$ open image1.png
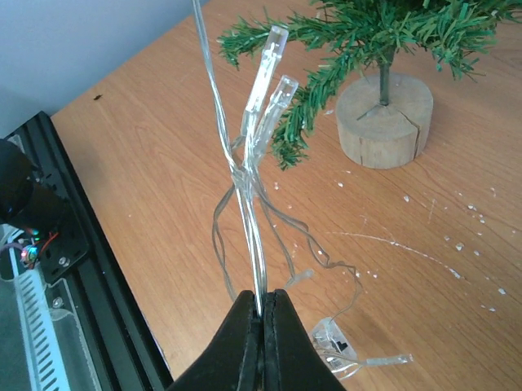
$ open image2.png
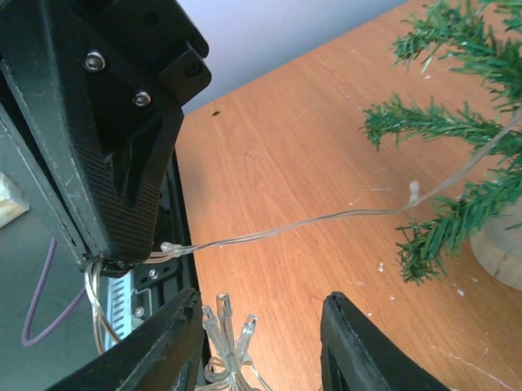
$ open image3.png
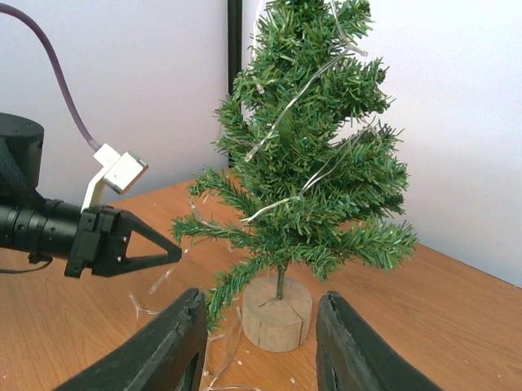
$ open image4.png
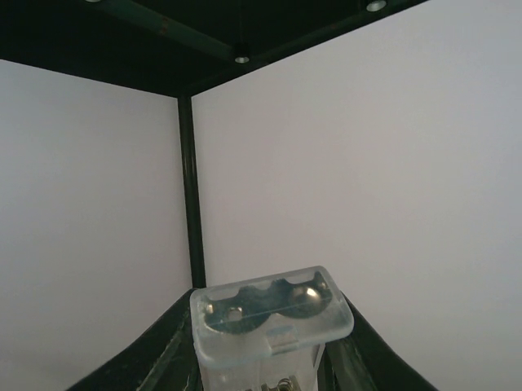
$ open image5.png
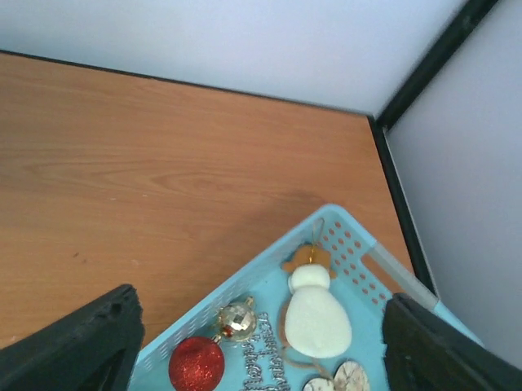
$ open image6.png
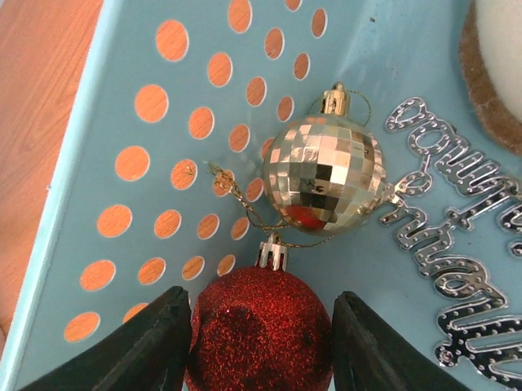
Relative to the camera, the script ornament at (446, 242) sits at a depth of 9 cm.
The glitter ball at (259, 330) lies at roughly 8 cm from the camera.
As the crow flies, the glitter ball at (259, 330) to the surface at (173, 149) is 5 cm.
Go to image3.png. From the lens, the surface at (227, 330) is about 44 cm away.
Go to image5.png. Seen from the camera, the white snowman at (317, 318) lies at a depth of 34 cm.
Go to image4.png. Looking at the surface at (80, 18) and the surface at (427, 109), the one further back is the surface at (80, 18).
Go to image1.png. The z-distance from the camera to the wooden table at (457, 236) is 29 cm.
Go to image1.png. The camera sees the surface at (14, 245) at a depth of 46 cm.
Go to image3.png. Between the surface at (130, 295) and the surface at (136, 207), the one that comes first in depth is the surface at (130, 295).
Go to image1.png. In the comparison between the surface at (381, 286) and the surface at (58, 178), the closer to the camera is the surface at (381, 286).
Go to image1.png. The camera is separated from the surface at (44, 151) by 57 cm.
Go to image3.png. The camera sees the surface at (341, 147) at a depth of 28 cm.
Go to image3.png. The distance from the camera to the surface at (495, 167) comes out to 54 cm.
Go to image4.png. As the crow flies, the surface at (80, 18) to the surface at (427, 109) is 264 cm.
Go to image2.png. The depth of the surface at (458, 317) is 28 cm.
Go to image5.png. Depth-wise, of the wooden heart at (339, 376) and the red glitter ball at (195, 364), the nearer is the red glitter ball.
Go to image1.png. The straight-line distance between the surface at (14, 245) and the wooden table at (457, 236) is 57 cm.
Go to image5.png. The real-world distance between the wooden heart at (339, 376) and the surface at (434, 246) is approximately 28 cm.
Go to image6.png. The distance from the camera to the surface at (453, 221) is 9 cm.
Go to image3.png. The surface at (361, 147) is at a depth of 28 cm.
